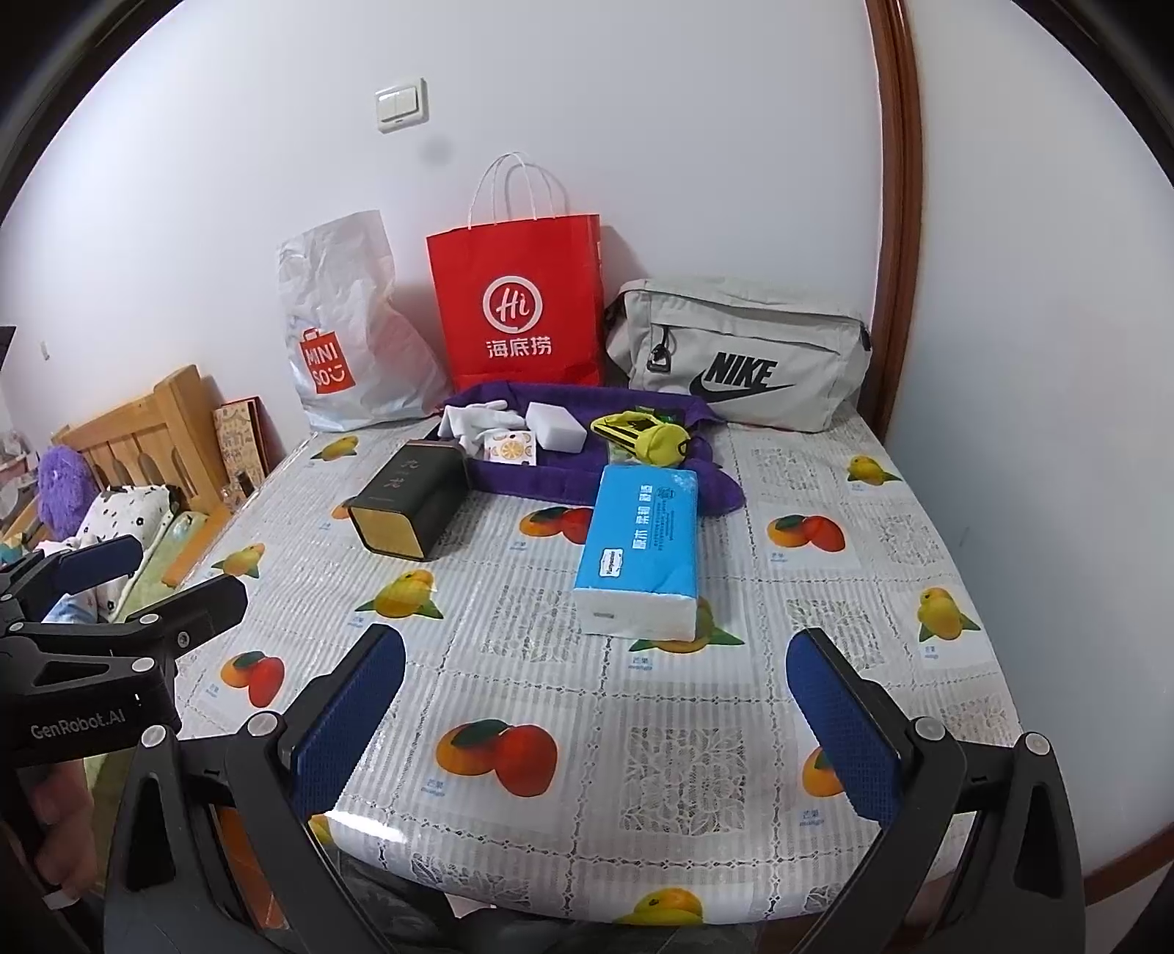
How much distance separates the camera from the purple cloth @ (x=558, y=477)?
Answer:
18.2 inches
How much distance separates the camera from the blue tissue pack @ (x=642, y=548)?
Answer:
13.1 inches
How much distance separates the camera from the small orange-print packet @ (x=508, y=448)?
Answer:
20.5 inches
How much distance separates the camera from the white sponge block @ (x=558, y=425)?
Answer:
20.5 inches
